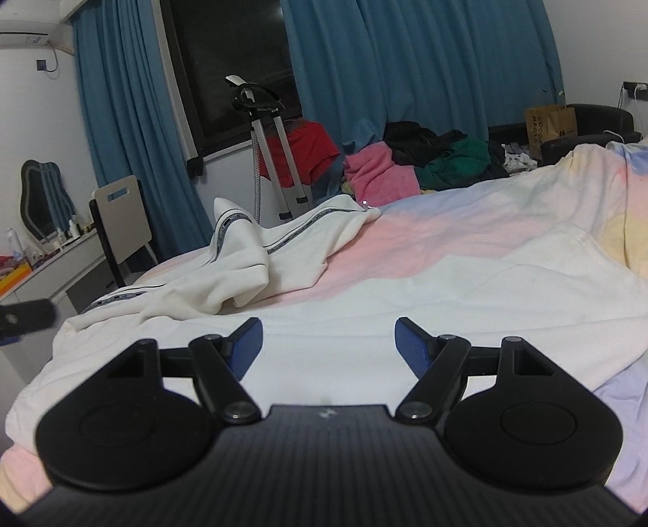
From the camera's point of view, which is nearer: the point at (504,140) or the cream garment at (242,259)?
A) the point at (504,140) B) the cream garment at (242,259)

B)

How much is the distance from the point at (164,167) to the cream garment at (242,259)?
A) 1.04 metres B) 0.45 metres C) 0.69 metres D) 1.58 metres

D)

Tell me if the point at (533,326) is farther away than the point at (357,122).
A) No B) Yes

A)

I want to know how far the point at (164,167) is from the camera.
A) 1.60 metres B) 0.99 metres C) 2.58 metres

A)

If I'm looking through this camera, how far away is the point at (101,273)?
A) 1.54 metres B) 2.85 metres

A)

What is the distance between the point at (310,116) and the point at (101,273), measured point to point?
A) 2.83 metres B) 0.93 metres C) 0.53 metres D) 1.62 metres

D)

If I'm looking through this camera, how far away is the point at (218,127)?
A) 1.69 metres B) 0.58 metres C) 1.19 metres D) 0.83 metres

A)

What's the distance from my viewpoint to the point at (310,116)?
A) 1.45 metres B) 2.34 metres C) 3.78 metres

A)

